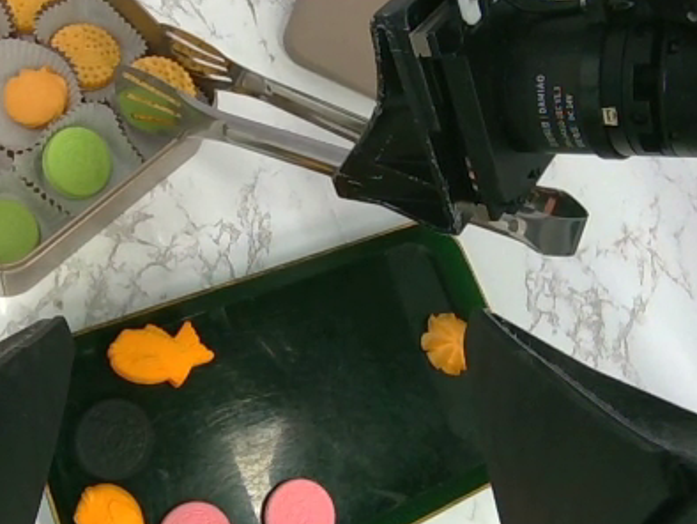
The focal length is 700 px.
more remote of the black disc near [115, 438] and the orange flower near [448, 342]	the orange flower
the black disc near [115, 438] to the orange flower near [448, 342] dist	0.233 meters
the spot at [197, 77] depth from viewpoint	0.424 meters
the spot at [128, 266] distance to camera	0.435 meters
